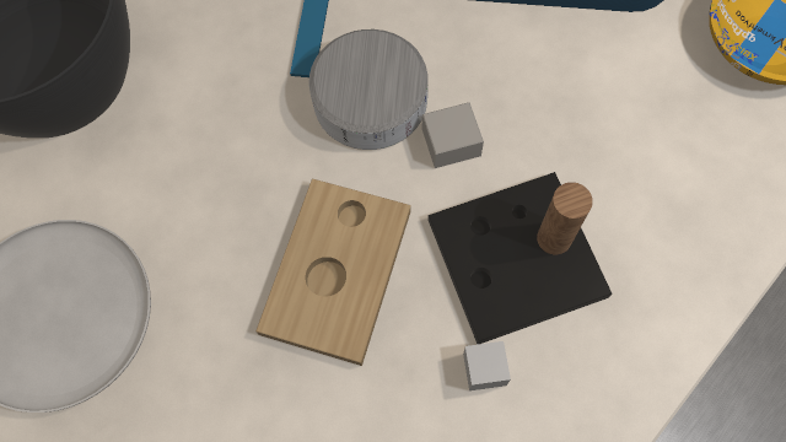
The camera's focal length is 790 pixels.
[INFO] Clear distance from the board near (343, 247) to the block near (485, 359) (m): 0.062
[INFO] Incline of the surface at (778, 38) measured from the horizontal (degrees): 0
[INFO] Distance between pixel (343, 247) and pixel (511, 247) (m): 0.114
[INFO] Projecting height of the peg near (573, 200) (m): 0.069
